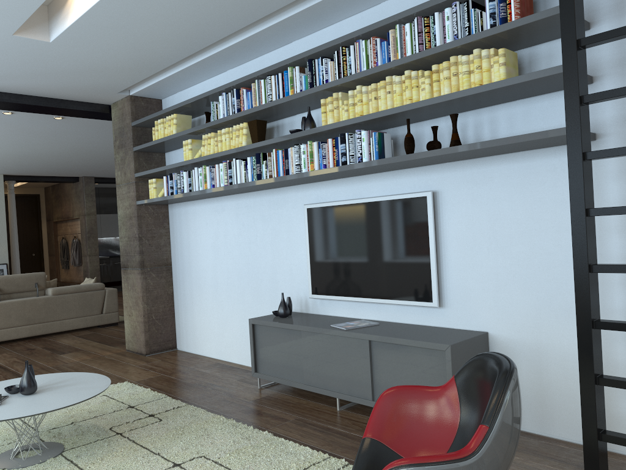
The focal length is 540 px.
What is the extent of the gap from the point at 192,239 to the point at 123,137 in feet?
4.90

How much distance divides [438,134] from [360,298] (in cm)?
138

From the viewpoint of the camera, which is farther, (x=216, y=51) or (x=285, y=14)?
(x=216, y=51)

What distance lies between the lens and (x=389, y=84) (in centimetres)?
363

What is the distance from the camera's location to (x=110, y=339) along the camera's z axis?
24.5ft

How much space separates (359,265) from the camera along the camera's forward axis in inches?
168

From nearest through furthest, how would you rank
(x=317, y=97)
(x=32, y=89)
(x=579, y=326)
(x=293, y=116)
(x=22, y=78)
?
(x=579, y=326) → (x=317, y=97) → (x=293, y=116) → (x=22, y=78) → (x=32, y=89)

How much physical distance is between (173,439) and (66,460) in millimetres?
640

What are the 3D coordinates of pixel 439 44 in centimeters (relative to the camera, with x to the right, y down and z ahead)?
(77, -116, 331)

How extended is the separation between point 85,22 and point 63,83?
175cm

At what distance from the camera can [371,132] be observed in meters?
3.76

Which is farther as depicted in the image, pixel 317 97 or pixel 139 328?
pixel 139 328

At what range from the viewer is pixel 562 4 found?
8.53 ft

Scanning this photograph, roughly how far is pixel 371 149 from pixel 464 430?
2093mm

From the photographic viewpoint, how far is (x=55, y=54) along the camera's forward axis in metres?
4.74

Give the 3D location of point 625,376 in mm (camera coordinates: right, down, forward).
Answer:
(1709, 772, 2969)

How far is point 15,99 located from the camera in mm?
5871

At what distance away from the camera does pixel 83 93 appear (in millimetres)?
6016

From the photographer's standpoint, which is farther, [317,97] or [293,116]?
[293,116]

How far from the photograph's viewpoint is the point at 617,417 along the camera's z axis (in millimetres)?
3009

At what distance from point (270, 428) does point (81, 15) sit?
3252 millimetres

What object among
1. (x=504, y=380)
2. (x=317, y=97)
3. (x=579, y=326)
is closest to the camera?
(x=504, y=380)

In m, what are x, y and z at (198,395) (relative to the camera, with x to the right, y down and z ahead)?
(-0.97, 1.35, 4.59)
